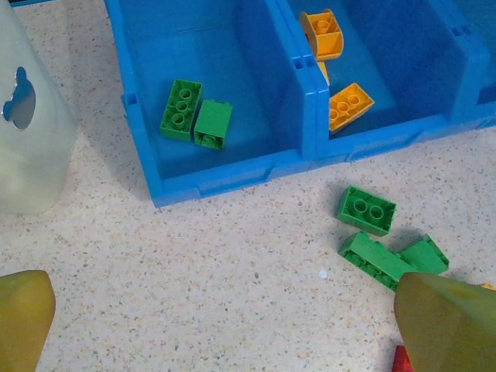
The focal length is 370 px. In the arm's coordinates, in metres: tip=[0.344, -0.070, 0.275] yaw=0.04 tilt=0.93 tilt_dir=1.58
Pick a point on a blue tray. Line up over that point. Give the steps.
Blue tray: pixel (205, 11)
Where the gripper would land: (210, 324)
Offset right in the picture ~ -0.012 m
Offset up in the picture ~ 0.343 m
Picture right, in the arm's axes = (cos(yaw), sin(yaw)) = (cos(0.04), sin(0.04)) = (0.999, 0.040)
Picture up, in the arm's axes = (-sin(yaw), cos(yaw)) = (-0.040, 0.999)
Move = offset right * picture right + offset up * picture up = -0.012 * (0.999, 0.040) + 0.343 * (-0.040, 0.999) = (-0.026, 0.342) m
Goal = tip + move = (0.344, -0.070) + (-0.026, 0.342) = (0.318, 0.272) m
Distance to move = sqrt((-0.026)**2 + 0.342**2) = 0.343 m
Lined up already (within 0.02 m)? 0.343 >= 0.02, so no
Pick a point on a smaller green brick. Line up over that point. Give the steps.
Smaller green brick: pixel (212, 124)
Where the gripper would land: (210, 324)
Offset right in the picture ~ -0.002 m
Offset up in the picture ~ 0.185 m
Picture right, in the arm's axes = (cos(yaw), sin(yaw)) = (cos(0.04), sin(0.04)) = (0.999, 0.040)
Picture up, in the arm's axes = (-sin(yaw), cos(yaw)) = (-0.040, 0.999)
Move = offset right * picture right + offset up * picture up = -0.002 * (0.999, 0.040) + 0.185 * (-0.040, 0.999) = (-0.009, 0.185) m
Goal = tip + move = (0.344, -0.070) + (-0.009, 0.185) = (0.335, 0.115) m
Distance to move = sqrt((-0.009)**2 + 0.185**2) = 0.185 m
Lined up already (within 0.02 m)? 0.185 >= 0.02, so no
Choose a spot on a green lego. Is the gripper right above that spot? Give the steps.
Green lego: pixel (184, 98)
Where the gripper would land: (210, 324)
Offset right in the picture ~ -0.032 m
Offset up in the picture ~ 0.221 m
Picture right, in the arm's axes = (cos(yaw), sin(yaw)) = (cos(0.04), sin(0.04)) = (0.999, 0.040)
Picture up, in the arm's axes = (-sin(yaw), cos(yaw)) = (-0.040, 0.999)
Move = offset right * picture right + offset up * picture up = -0.032 * (0.999, 0.040) + 0.221 * (-0.040, 0.999) = (-0.041, 0.219) m
Goal = tip + move = (0.344, -0.070) + (-0.041, 0.219) = (0.303, 0.149) m
Distance to move = sqrt((-0.041)**2 + 0.219**2) = 0.223 m
Lined up (within 0.02 m)? 0.223 >= 0.02, so no
